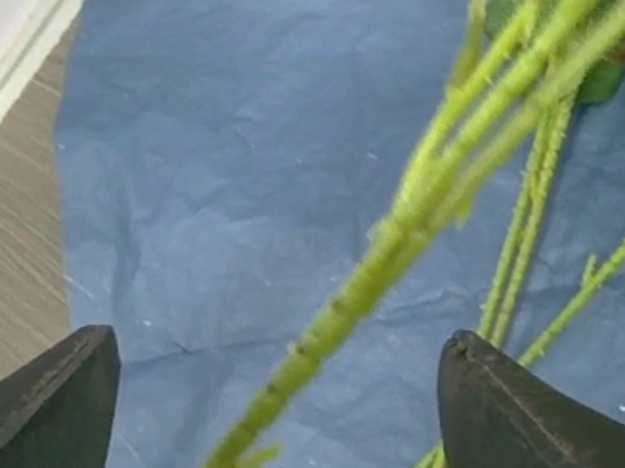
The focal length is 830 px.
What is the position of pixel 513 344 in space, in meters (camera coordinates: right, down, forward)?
(0.092, 0.051, 0.380)

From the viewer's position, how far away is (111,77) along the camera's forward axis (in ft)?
1.64

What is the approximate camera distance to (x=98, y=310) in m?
0.47

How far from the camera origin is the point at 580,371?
366 millimetres

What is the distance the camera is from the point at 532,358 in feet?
1.20

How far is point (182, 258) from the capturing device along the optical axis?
17.74 inches

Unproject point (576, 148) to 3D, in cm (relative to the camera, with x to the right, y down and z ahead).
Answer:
(12.7, -4.1, 40.3)

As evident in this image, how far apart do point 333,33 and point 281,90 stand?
0.149 ft

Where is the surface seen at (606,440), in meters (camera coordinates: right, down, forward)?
(0.033, 0.023, 0.093)

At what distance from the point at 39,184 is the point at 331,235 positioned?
205 millimetres

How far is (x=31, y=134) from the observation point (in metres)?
0.53

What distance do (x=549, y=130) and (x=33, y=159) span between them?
1.041ft

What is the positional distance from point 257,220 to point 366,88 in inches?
3.71

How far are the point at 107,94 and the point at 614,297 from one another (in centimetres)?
30.4

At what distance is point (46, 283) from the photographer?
1.592 feet

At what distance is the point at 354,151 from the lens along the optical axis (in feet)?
1.45

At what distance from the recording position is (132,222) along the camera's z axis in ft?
1.53

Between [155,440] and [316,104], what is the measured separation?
0.657 feet
